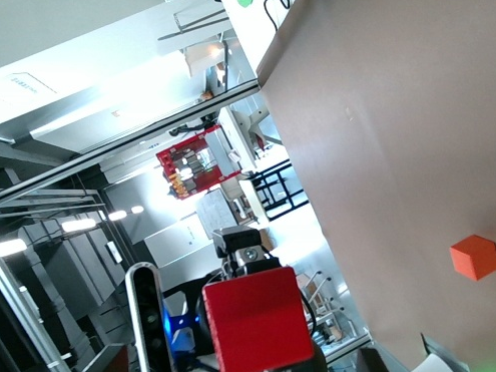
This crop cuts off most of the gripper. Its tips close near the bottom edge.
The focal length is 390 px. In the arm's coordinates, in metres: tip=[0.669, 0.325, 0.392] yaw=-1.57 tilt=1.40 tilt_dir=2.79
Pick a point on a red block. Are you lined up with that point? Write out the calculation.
Red block: pixel (257, 320)
Spot straight below the gripper: right of the picture
Error right in the picture ≈ -0.013 m
Error up in the picture ≈ -0.044 m
Picture right, in the arm's axes = (cos(yaw), sin(yaw)) = (cos(-1.57), sin(-1.57)) = (0.001, -1.000)
Picture up, in the arm's axes = (-sin(yaw), cos(yaw)) = (1.000, 0.001)
Move = error right · picture right + error up · picture up = -0.013 · (0.001, -1.000) + (-0.044) · (1.000, 0.001) = (-0.044, 0.013) m
New position = tip + move = (0.669, 0.325) + (-0.044, 0.013) = (0.625, 0.338) m
Distance to move = √((-0.044)² + 0.013²) = 0.046 m
Lined up (within 0.02 m)? 0.046 ≥ 0.02, so no
